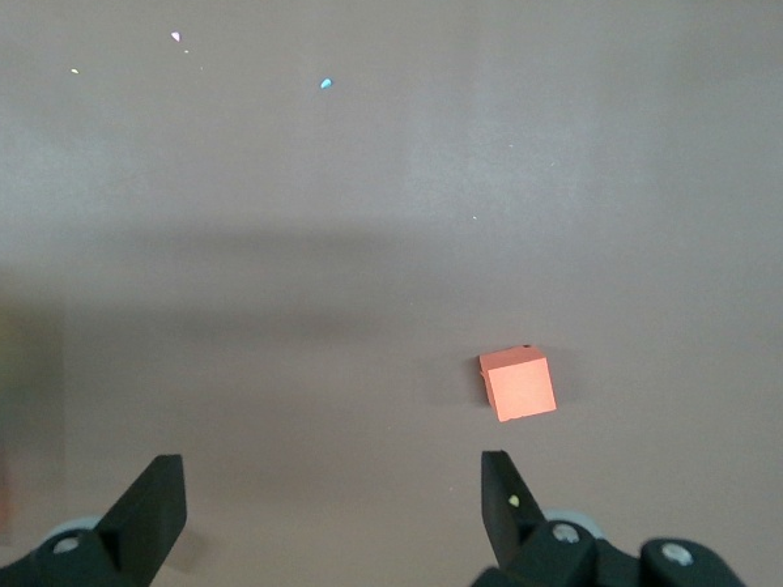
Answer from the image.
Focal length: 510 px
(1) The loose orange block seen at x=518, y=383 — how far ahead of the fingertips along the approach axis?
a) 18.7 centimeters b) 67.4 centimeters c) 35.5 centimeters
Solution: c) 35.5 centimeters
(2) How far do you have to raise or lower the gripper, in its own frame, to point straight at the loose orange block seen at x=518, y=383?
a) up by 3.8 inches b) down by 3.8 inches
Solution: b) down by 3.8 inches
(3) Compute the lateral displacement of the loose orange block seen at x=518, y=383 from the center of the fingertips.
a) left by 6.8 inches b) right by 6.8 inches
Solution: b) right by 6.8 inches
